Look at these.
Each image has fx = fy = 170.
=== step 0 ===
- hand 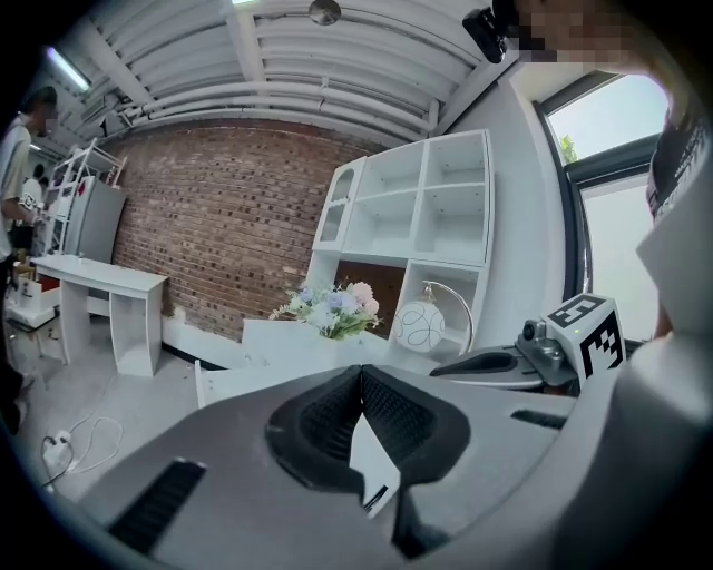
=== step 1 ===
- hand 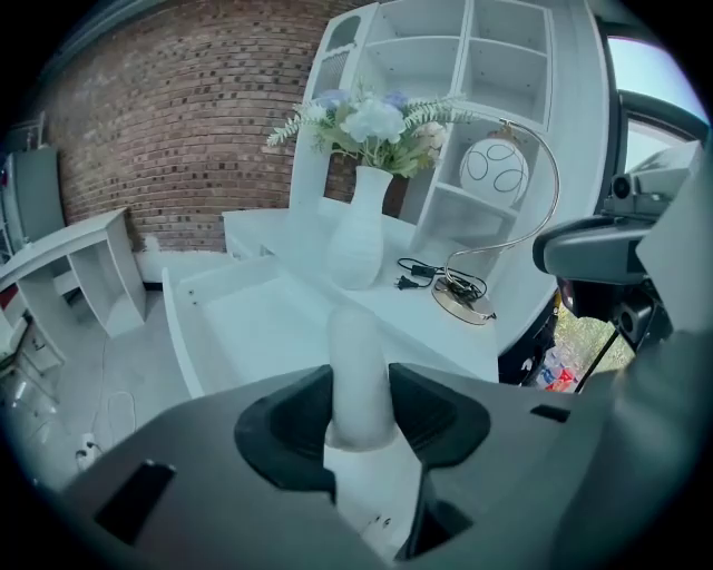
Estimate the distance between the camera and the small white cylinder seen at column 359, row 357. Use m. around 0.094 m
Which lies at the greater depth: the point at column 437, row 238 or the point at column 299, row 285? the point at column 437, row 238
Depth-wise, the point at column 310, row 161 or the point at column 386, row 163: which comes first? the point at column 386, row 163
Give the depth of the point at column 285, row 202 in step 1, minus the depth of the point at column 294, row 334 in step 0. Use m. 0.144 m
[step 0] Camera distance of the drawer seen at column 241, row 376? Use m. around 0.502 m
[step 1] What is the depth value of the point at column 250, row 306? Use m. around 0.379 m
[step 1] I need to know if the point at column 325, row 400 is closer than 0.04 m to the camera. no
